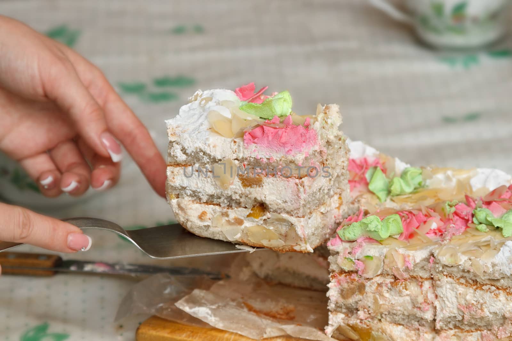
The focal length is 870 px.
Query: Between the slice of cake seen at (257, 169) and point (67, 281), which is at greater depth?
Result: point (67, 281)
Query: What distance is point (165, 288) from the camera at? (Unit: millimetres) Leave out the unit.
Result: 456
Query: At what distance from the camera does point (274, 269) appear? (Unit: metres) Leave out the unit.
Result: 0.46
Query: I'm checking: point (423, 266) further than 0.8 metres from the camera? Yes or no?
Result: no
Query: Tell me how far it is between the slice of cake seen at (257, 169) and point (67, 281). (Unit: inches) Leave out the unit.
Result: 6
